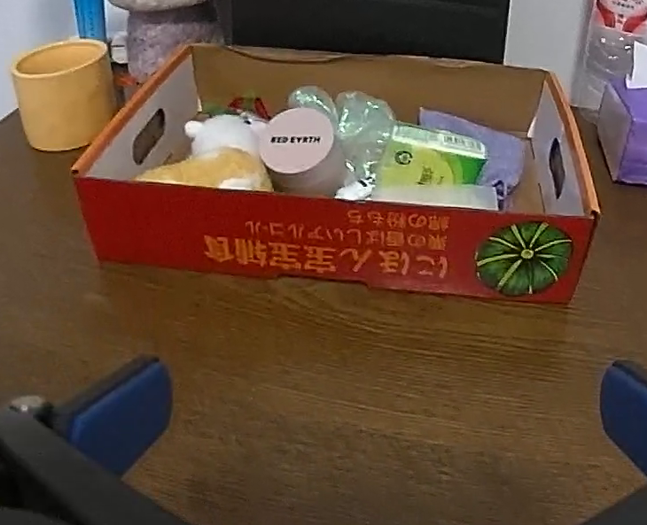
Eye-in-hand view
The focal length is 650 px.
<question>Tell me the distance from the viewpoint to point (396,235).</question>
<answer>15.1 inches</answer>
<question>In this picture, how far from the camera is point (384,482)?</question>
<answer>12.1 inches</answer>
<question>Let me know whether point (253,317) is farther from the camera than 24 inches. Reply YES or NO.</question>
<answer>NO</answer>
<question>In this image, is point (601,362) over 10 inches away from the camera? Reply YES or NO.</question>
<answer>YES</answer>
